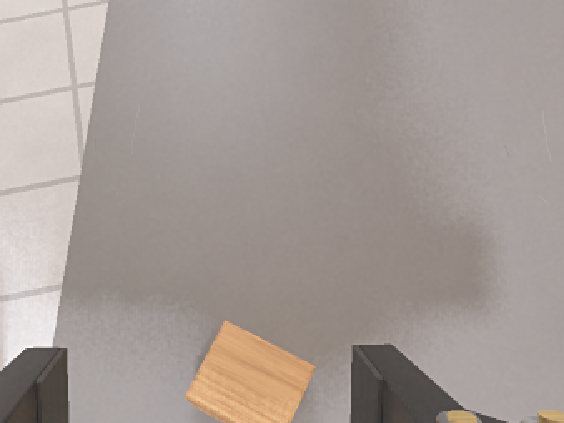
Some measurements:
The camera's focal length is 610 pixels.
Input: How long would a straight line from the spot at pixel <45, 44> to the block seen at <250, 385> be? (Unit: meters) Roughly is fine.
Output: 0.21 m
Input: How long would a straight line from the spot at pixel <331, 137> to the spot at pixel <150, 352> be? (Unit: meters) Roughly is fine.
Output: 0.13 m
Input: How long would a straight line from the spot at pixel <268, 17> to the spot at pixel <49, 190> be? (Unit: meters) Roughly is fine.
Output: 0.14 m
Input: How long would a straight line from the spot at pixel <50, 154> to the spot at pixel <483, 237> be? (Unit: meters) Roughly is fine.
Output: 0.20 m
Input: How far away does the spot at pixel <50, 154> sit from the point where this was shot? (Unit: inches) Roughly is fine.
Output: 11 in
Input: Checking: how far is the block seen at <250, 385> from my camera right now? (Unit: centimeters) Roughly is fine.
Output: 21 cm
